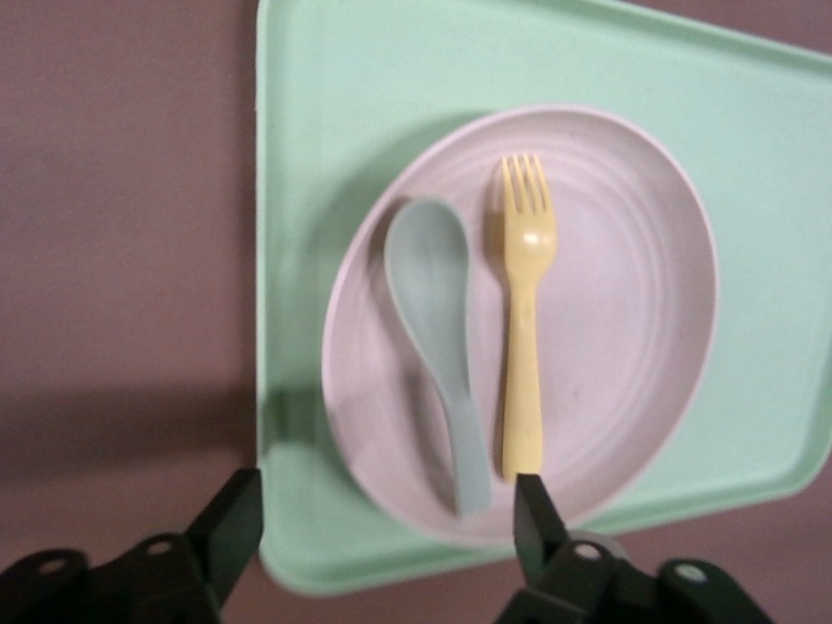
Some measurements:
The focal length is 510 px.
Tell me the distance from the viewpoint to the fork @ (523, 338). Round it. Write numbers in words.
Twenty-three centimetres.
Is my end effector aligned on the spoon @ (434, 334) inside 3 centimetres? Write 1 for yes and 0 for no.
0
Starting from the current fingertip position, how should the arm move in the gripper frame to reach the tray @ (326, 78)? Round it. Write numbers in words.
Left: two centimetres, then up: fifteen centimetres, then forward: four centimetres.
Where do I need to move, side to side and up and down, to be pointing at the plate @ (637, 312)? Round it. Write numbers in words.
Right: twelve centimetres, then up: six centimetres.
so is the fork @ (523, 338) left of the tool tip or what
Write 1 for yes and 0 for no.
0
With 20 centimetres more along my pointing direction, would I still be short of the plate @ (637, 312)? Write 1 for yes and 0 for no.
0
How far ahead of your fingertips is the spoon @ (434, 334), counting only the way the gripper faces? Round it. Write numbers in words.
Five centimetres.
